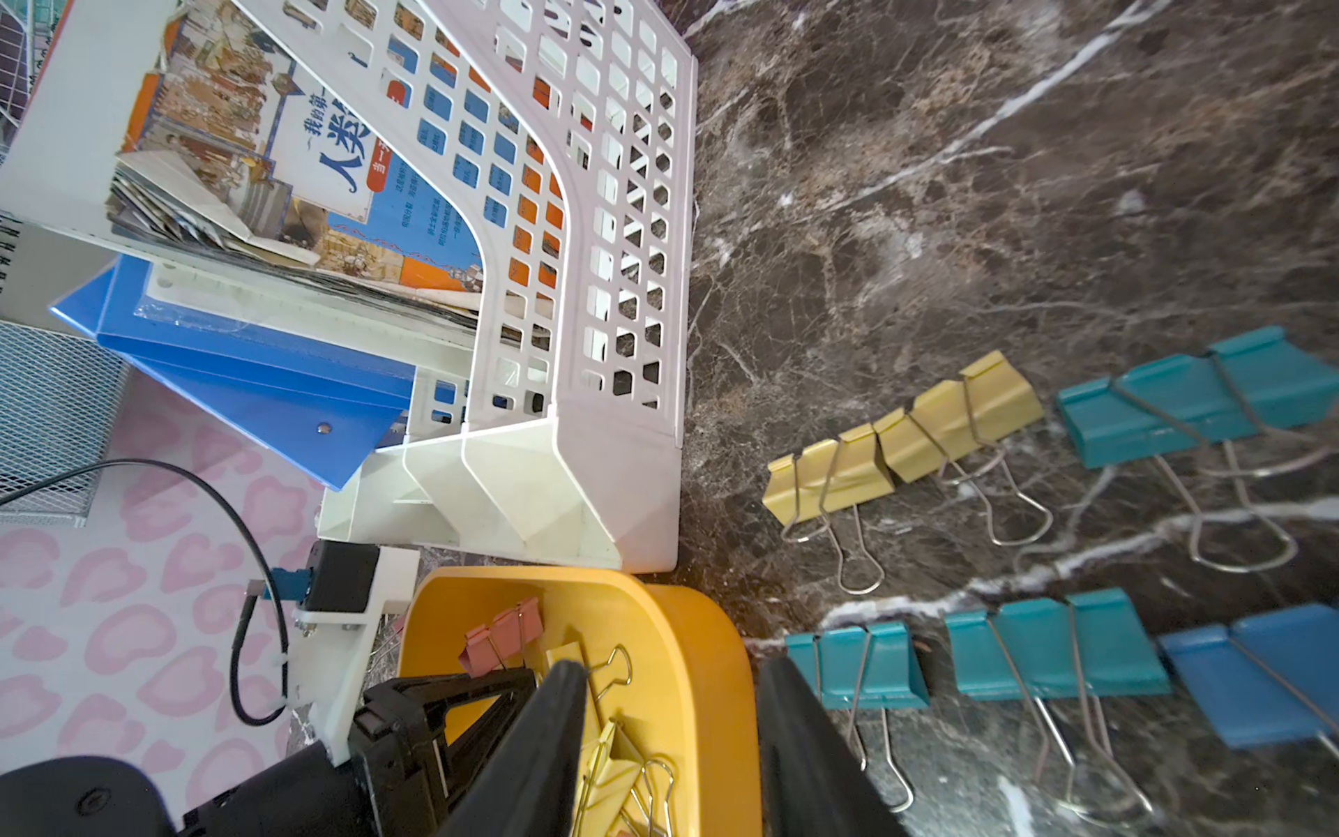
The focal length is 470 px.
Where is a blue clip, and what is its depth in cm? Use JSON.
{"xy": [1160, 381], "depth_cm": 14.2}
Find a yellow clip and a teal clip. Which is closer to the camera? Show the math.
Yellow clip: pixel (862, 480), depth ~ 18.8 cm
Teal clip: pixel (1123, 669), depth ~ 13.0 cm
Depths: 13.0 < 18.8
Closer: teal clip
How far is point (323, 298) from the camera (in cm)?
25.5
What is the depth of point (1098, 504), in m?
0.154
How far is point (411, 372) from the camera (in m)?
0.319
